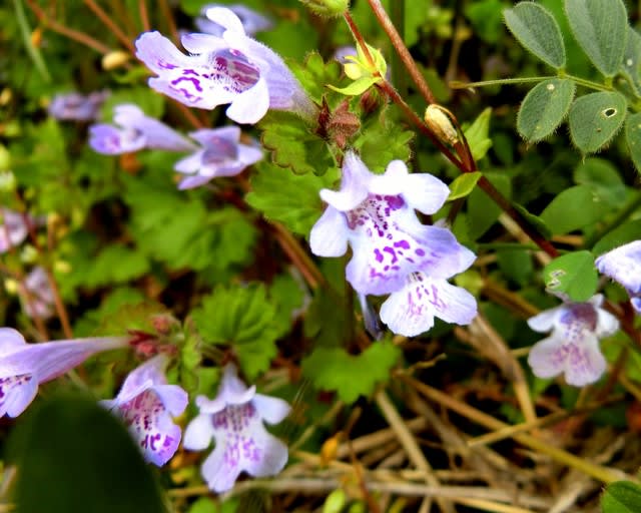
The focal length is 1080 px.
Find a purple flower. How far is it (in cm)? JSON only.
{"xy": [222, 71], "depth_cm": 15.8}
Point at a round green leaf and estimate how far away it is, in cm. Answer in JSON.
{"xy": [545, 108], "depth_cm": 15.5}
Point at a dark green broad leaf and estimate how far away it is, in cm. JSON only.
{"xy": [351, 369], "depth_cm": 19.2}
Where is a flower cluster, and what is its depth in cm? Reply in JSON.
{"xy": [396, 245], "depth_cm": 14.7}
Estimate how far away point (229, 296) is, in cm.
20.1
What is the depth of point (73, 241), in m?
0.26
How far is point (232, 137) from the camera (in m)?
0.20
